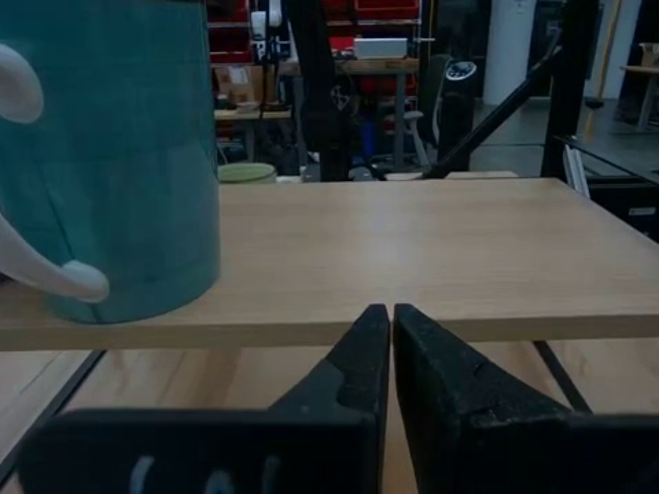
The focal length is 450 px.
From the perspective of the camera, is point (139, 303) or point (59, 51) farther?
point (139, 303)

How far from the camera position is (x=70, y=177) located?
0.157 metres

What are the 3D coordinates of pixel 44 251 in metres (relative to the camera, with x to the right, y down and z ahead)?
(-0.104, 0.002, 0.168)

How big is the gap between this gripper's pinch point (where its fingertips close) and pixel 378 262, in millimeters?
119

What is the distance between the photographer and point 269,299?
199 mm

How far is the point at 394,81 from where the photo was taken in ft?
9.165

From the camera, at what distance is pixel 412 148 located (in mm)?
2883

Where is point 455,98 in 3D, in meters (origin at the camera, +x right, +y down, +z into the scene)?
(0.523, -0.618, 1.817)

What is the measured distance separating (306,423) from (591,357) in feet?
1.332

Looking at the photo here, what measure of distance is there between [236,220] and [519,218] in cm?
17.8

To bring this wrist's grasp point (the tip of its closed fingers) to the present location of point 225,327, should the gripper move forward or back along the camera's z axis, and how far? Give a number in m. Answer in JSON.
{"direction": "forward", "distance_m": 0.076}

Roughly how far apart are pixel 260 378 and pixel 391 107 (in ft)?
8.893

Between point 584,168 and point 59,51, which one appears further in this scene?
point 584,168

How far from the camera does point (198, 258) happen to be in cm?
19.9

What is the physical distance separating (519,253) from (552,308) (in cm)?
5.2

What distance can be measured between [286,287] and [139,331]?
64mm

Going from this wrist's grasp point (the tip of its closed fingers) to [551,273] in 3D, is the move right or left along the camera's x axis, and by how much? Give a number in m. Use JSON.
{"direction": "right", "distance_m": 0.090}

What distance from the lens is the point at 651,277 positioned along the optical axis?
20.0cm

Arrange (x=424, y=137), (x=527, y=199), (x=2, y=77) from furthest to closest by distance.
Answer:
(x=424, y=137) → (x=527, y=199) → (x=2, y=77)

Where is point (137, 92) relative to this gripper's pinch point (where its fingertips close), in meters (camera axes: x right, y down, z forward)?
(-0.082, -0.073, 0.047)

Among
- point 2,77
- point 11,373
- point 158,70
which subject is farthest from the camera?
point 11,373

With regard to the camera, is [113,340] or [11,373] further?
[11,373]

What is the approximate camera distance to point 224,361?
1.246 feet

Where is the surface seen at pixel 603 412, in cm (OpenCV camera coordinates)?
(20.1, 12.1, 31.0)

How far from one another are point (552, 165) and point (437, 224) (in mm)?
509

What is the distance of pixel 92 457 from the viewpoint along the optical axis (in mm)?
34

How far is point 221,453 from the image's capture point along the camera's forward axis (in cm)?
3.4
